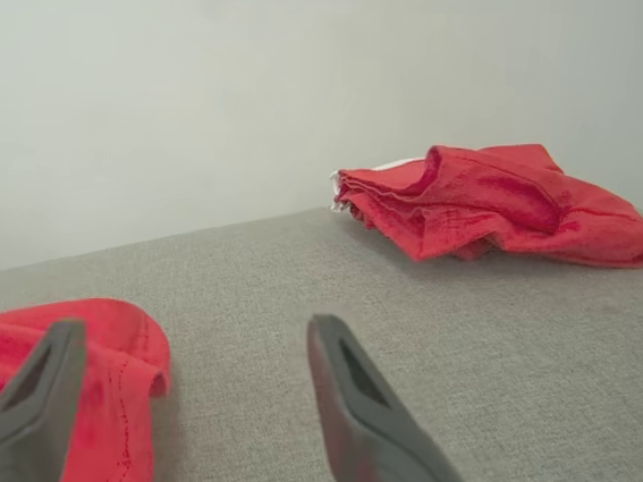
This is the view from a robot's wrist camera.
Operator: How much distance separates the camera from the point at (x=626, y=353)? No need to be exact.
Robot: Around 28cm
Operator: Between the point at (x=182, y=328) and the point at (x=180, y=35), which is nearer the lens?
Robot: The point at (x=182, y=328)
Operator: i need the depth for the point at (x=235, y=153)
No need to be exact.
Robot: Around 61cm
